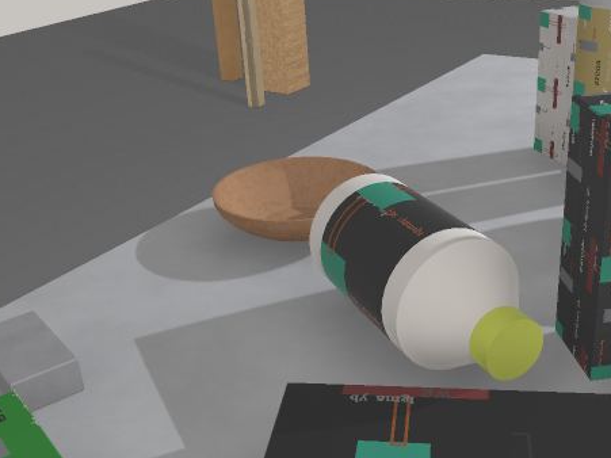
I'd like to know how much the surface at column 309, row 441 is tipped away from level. approximately 0 degrees
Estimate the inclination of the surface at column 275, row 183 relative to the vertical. approximately 47 degrees
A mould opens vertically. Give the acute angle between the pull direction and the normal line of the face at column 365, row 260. approximately 62 degrees
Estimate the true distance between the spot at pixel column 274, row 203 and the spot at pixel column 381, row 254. approximately 20.9 centimetres
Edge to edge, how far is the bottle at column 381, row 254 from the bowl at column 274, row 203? approximately 4.0 centimetres
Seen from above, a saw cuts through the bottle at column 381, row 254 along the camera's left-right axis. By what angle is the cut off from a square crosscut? approximately 22 degrees
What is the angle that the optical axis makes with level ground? approximately 25 degrees
